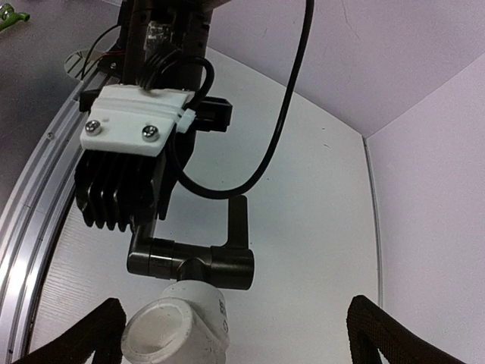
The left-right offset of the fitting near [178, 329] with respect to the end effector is 27 mm to the left.
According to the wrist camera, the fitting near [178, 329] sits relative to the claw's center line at 10 mm down.
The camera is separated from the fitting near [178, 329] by 96 mm.
